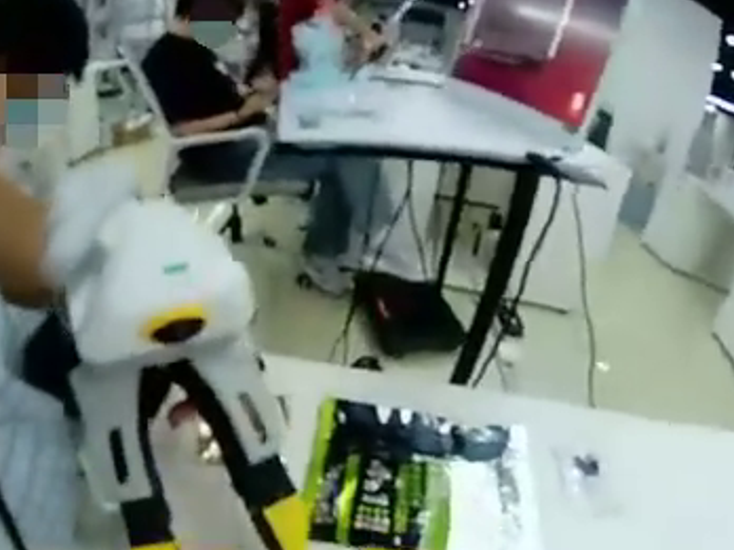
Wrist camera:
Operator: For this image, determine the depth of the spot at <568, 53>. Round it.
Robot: The spot at <568, 53> sits about 35 cm away.
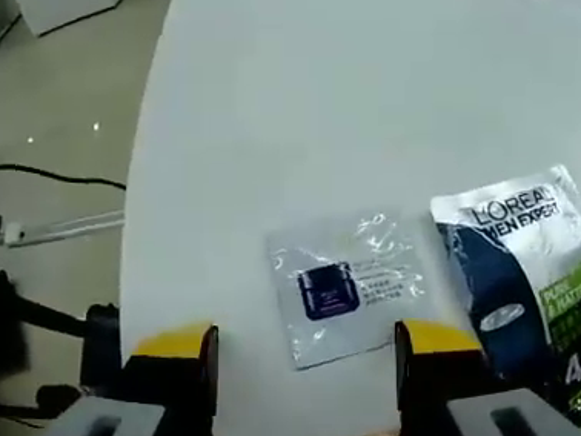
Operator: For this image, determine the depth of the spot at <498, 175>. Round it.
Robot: The spot at <498, 175> sits about 16 cm away.
